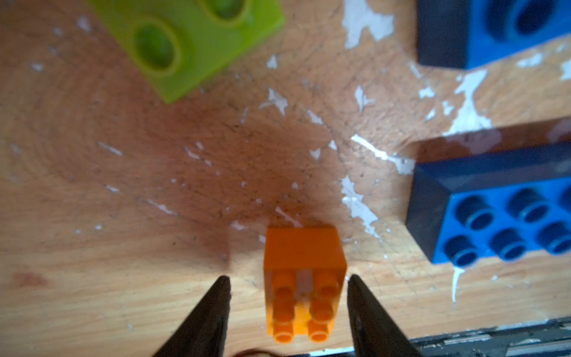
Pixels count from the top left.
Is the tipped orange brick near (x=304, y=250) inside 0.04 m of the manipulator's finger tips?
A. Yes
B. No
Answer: A
